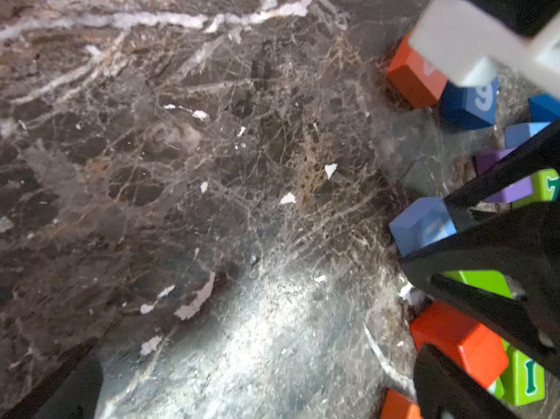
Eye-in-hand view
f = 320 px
How far across, left or right, is the blue cube @ [423, 223] from the jaws?
A: 8 cm right
B: 8 cm left
-> A
How far across, left or right, is the block @ [414, 75] from the jaws?
A: 8 cm right
B: 8 cm left
-> A
Vertically, in the gripper's view, how far is the block @ [414, 75] from the jaws' center line?
A: 6 cm up
B: 6 cm down
-> A
If the gripper moves 20 cm in the direction it points, is it still short of the blue cube @ [423, 223], or not?
A: No
B: Yes
-> A
